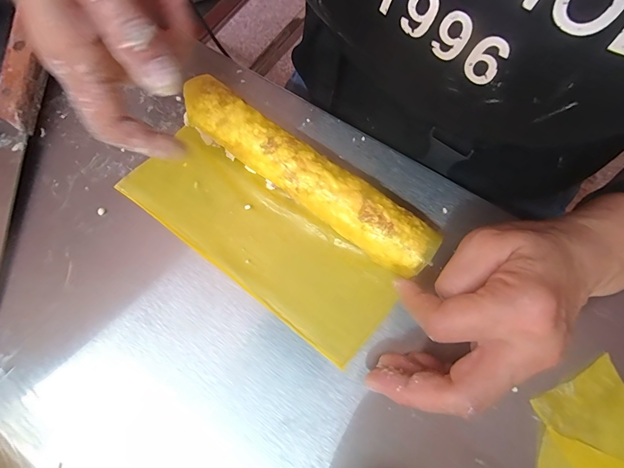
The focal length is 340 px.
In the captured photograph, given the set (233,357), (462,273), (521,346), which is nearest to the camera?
(521,346)

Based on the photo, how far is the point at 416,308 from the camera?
0.18 m

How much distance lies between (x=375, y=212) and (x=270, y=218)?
0.08 m

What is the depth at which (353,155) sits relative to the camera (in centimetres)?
27.1

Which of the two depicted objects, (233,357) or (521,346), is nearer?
(521,346)

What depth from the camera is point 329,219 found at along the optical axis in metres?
0.23

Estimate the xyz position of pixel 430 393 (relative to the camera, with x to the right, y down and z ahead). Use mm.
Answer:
(60, 80, 171)

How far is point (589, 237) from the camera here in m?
0.19

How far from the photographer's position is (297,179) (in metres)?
0.23

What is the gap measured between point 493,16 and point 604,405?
231 mm

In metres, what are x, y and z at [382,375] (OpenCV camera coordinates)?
(0.039, 0.079, 0.188)

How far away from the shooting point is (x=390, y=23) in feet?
0.57

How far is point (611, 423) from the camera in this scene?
203mm

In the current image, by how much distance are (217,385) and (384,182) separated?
18.3 cm

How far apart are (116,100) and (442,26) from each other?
6.61 inches

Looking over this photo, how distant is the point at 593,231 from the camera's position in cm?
19.1

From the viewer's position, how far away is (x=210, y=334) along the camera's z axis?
0.721 ft

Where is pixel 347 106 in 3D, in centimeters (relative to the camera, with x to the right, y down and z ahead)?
(3.4, -12.1, 32.1)

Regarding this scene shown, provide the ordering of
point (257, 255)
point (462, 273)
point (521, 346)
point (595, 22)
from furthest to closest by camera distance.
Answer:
point (257, 255) → point (462, 273) → point (521, 346) → point (595, 22)

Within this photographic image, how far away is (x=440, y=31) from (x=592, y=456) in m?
0.25

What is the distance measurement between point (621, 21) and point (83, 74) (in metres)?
0.23

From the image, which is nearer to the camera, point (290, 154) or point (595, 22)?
point (595, 22)

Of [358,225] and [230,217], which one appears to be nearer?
[358,225]
